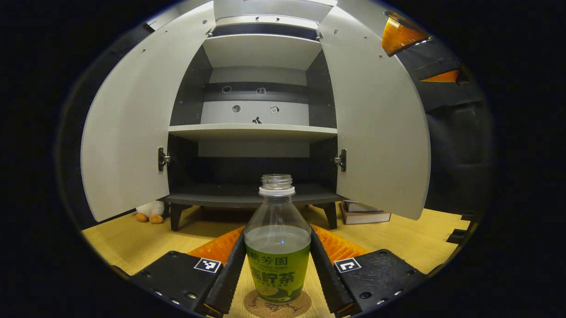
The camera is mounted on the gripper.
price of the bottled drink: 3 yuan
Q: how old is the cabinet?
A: can't tell from the photo
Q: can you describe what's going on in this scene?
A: a gripper is around a clear plastic bottle with a green label, which is standing on a round mat without its cap. behind it is a white and dark grey cabinet with its doors wide open and empty shelves. it all sits on a light wooden surface, with a few small things near the cabinet's legs.
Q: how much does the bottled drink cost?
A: the bottled drink costs 3 yuan.
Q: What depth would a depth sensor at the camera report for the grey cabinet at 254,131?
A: Approximately 36 centimeters.
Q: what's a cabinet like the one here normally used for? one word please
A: storage
